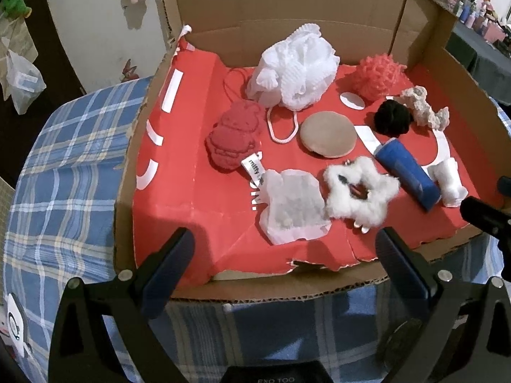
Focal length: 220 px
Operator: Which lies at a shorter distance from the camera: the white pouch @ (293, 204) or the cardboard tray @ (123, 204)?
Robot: cardboard tray
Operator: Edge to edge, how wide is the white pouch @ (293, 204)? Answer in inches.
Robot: 1.7
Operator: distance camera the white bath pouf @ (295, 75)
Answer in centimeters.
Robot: 18.6
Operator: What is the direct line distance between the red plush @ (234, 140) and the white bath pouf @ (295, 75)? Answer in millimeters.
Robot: 80
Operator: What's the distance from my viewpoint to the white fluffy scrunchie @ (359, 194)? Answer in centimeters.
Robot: 17.2
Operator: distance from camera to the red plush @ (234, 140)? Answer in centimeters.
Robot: 16.8
